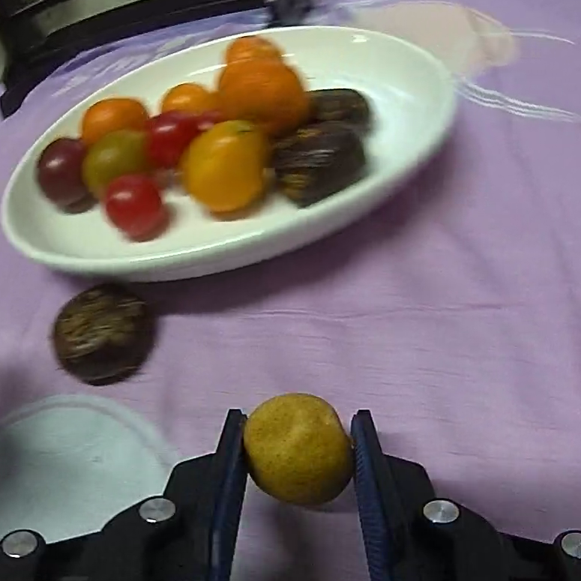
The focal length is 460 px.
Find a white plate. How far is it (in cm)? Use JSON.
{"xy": [408, 85], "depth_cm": 23.8}
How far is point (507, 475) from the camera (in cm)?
12.1
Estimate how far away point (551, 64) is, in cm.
25.3
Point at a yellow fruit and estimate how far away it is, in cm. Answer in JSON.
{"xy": [295, 440], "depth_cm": 10.3}
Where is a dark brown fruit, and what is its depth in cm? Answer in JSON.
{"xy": [103, 332], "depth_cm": 15.8}
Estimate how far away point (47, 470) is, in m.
0.15
